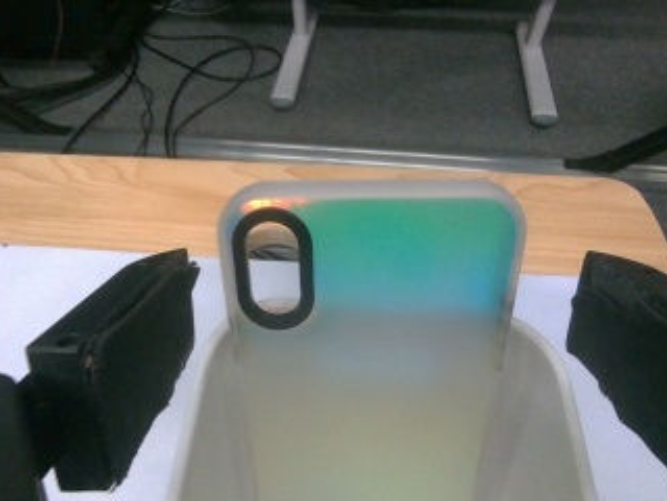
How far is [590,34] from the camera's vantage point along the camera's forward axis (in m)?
1.546

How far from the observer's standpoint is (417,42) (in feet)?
4.993

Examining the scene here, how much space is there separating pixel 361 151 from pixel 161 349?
1.195 metres

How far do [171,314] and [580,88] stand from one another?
160.1 centimetres

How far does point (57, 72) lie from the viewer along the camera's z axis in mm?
1406

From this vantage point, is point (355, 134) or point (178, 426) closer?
point (178, 426)

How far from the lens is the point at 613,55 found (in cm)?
147.7

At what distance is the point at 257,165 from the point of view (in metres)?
0.329

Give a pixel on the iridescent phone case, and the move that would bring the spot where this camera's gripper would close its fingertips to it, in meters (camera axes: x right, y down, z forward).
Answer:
(384,282), offset (0.003, 0.002, -0.001)

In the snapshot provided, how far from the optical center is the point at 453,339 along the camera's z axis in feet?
0.391

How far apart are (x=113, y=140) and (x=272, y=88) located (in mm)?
486

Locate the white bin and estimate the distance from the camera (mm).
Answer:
(209, 439), 98 mm

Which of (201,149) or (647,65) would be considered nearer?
(201,149)

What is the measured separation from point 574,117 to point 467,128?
0.320 m

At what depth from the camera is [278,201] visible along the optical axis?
0.103m

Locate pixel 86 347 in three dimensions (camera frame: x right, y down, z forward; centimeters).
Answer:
(-3.3, 1.3, 6.1)

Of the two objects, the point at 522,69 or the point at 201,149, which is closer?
the point at 201,149

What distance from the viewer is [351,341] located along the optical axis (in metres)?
0.116

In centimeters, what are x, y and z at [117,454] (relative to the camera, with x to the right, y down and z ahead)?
(-3.2, 3.0, 6.7)
